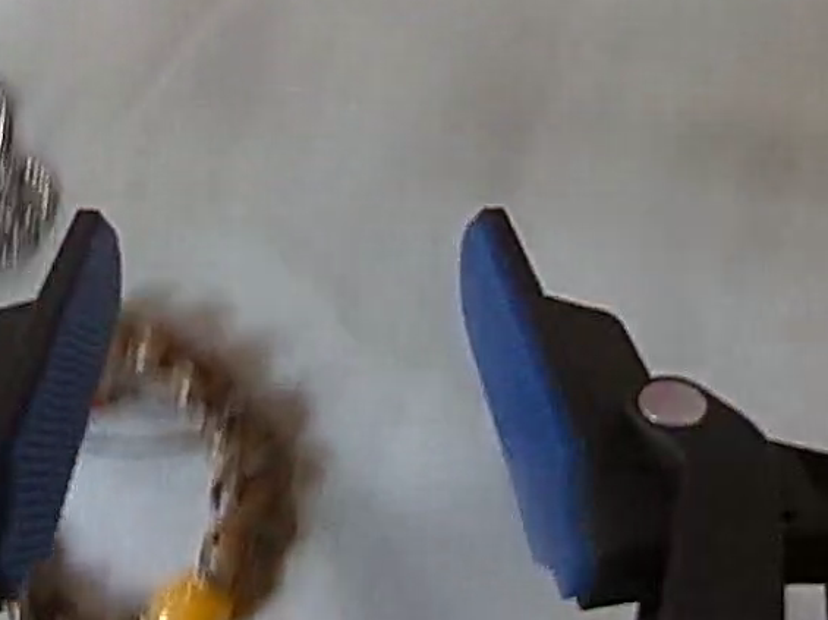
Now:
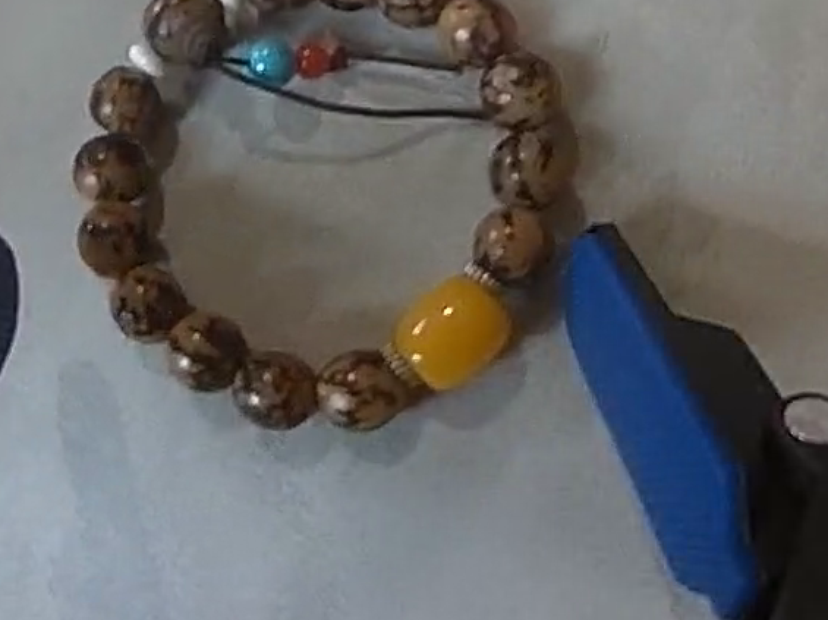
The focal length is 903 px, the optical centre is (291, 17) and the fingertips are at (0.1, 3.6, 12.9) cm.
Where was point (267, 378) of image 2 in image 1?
out of view
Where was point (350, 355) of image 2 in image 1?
out of view
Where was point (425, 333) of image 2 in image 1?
[168, 615]
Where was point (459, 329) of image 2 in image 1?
[191, 614]
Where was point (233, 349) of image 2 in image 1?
[46, 612]
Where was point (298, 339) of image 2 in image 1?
[92, 604]
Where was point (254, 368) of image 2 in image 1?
out of view
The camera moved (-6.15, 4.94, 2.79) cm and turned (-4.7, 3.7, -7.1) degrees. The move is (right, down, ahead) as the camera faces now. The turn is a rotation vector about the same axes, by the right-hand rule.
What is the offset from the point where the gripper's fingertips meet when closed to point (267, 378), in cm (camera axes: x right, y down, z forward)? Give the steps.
Match in image 1: out of view, so can't triangulate
Depth ≈ 11.4 cm
Right of the camera ≈ -0.3 cm
Down from the camera ≈ 4.8 cm
From the fingertips = (right, down, depth) - fingertips = (-0.3, 4.8, 11.4) - (0.1, 3.6, 12.9) = (-0.4, 1.2, -1.5) cm
Would closing now pinch that exact spot? yes
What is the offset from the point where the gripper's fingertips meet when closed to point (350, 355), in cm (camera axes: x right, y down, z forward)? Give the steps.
Match in image 1: out of view, so can't triangulate
Depth ≈ 11.5 cm
Right of the camera ≈ 0.8 cm
Down from the camera ≈ 4.5 cm
From the fingertips = (right, down, depth) - fingertips = (0.8, 4.5, 11.5) - (0.1, 3.6, 12.9) = (0.7, 0.9, -1.4) cm
Would closing now pinch that exact spot? yes
